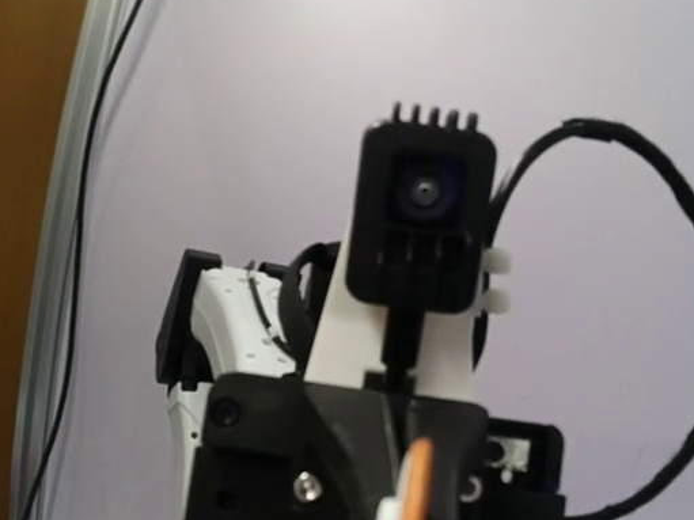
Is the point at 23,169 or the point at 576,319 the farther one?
the point at 23,169

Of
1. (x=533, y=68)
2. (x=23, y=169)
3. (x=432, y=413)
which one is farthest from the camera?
(x=23, y=169)

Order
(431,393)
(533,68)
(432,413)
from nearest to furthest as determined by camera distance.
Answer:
(432,413)
(431,393)
(533,68)

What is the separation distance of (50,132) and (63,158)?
65.6cm

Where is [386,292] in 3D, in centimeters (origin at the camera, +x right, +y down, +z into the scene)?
(1.0, 0.8, 17.8)

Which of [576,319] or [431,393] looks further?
[576,319]

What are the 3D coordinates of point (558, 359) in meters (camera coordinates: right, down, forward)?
(0.207, 0.096, 0.654)

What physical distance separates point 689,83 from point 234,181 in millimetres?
455

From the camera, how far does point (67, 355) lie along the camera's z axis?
2.209 feet

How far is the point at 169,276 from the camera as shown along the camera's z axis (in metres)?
0.675

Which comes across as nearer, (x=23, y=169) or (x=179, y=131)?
(x=179, y=131)

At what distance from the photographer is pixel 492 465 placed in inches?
7.00

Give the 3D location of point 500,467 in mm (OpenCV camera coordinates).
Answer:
(41, 56, 180)

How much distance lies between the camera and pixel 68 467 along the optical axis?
69.4cm

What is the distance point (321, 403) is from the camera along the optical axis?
0.512 feet

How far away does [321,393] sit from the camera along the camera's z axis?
162mm

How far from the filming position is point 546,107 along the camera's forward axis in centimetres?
63.9

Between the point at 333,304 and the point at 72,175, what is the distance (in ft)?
1.789

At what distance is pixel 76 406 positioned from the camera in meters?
0.690

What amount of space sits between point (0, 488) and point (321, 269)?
1308 mm

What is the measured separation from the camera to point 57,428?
666mm

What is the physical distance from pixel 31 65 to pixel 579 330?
3.601 feet

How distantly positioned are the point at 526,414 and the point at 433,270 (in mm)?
529
